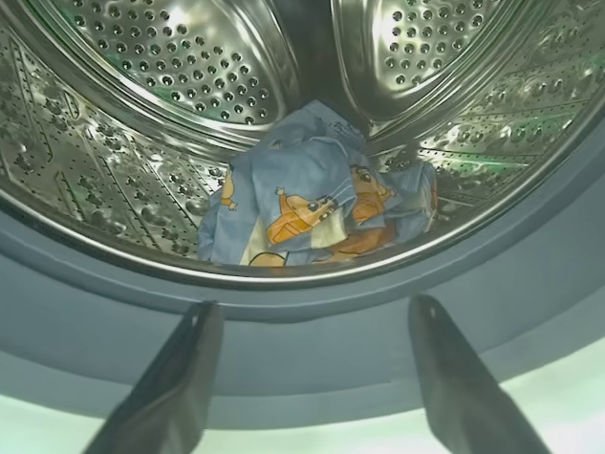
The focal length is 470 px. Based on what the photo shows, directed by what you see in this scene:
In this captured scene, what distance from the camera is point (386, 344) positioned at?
7.96 inches

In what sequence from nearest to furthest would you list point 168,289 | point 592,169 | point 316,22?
1. point 592,169
2. point 168,289
3. point 316,22

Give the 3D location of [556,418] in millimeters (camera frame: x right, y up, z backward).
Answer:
(115, -87, -206)

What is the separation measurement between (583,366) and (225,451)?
159 mm

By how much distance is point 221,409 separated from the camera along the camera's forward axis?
19.1cm

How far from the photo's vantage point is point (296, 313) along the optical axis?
0.225 meters

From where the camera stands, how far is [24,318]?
0.184 meters

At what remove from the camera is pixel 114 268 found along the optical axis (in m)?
0.223

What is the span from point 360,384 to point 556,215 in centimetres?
10.4

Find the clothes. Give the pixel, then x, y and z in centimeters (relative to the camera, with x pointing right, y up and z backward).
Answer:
(314, 201), at (0.8, 1.6, -29.5)

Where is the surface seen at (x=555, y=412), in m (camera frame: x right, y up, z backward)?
(0.113, -0.083, -0.203)

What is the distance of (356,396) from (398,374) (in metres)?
0.019

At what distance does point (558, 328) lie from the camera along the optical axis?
0.525 feet

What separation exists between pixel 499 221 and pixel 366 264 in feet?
0.221

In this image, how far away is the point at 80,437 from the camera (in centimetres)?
19.5

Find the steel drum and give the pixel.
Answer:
[119,36]

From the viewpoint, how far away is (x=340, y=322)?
21.8 centimetres

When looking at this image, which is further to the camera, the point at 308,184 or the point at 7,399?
the point at 308,184

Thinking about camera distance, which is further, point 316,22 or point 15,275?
point 316,22
